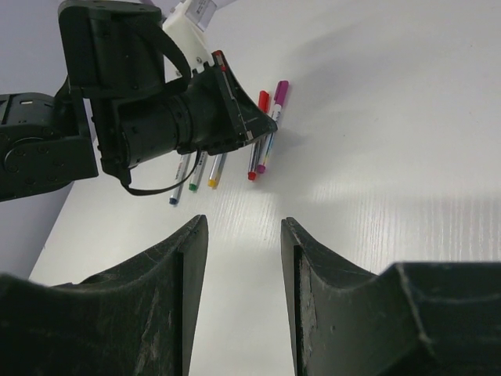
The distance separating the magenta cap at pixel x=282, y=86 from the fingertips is 0.315m.
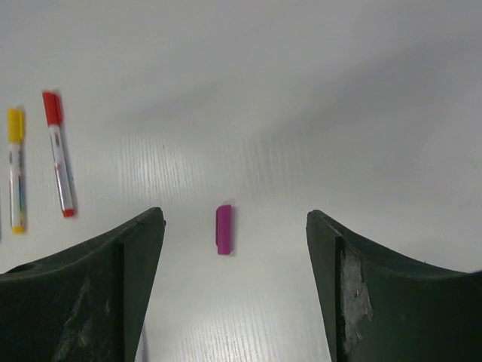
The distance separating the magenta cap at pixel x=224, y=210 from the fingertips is 0.105m.
